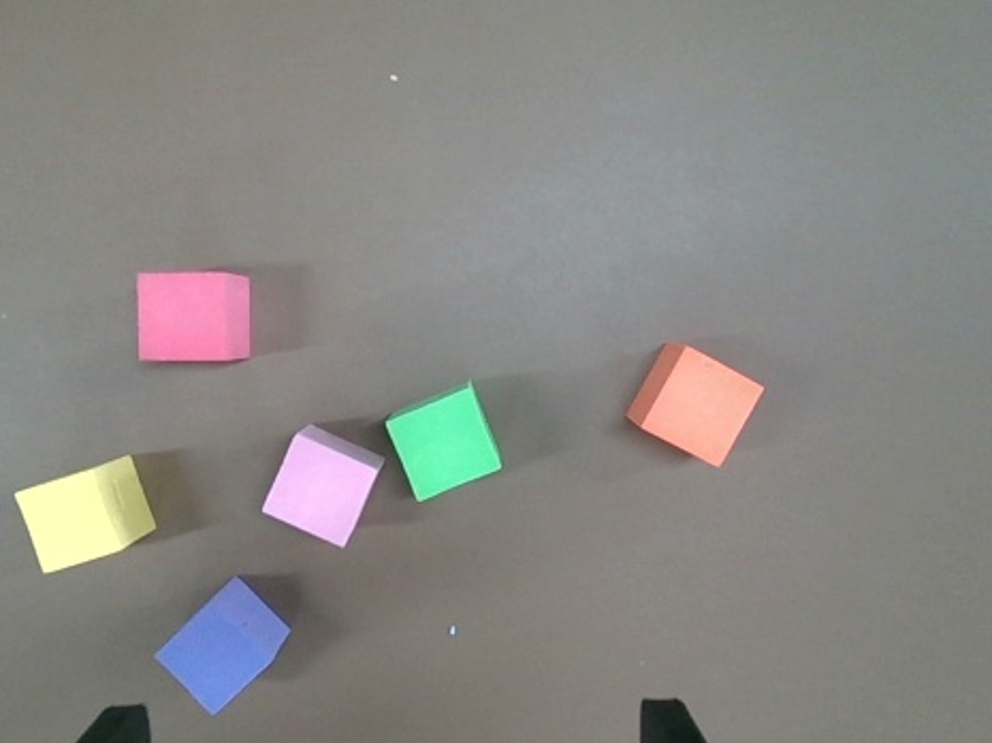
Would nudging the green block seen at column 442, row 438 rightward in the camera's view give it more room from the purple block seen at column 235, row 637? Yes
If a spotlight sweeping sideways lit the green block seen at column 442, row 438 first and then the purple block seen at column 235, row 637, which way was it moving, right or left? Left
